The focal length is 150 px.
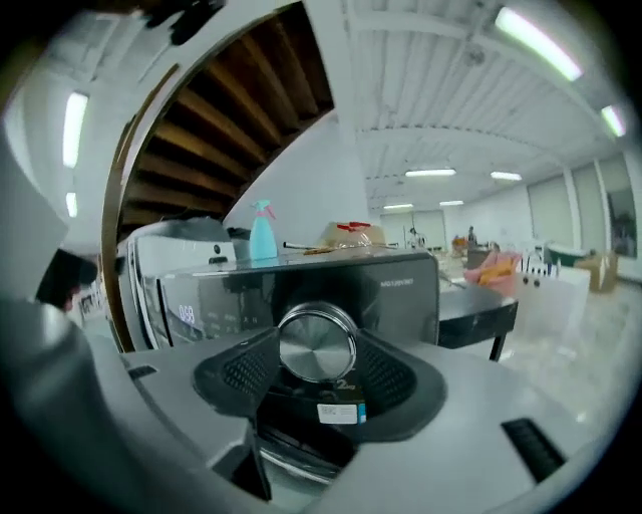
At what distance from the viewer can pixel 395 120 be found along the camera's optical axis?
170.3 cm

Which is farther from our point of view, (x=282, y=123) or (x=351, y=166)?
(x=351, y=166)

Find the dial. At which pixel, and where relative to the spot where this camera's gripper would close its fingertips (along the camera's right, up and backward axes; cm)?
(317, 345), offset (0.5, -0.9, 1.3)

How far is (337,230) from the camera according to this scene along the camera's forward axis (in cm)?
149.8

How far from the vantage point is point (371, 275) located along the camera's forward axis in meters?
0.109

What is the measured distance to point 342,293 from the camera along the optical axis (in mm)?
113

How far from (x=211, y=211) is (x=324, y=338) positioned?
2114 millimetres

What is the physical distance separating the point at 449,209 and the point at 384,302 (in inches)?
272.20

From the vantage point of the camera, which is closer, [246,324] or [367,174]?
[246,324]

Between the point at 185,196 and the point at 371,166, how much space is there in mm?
3588

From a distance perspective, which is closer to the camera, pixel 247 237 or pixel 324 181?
pixel 247 237

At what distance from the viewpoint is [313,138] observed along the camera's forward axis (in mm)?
1557

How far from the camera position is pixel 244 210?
5.802ft

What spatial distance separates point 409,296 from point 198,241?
792 mm

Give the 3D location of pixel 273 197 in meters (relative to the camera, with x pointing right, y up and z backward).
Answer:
(-0.562, 0.680, -1.693)

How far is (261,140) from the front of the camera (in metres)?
1.371

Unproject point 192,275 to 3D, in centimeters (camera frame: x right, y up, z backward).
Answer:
(-15.5, -2.6, -14.9)

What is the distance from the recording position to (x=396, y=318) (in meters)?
0.104
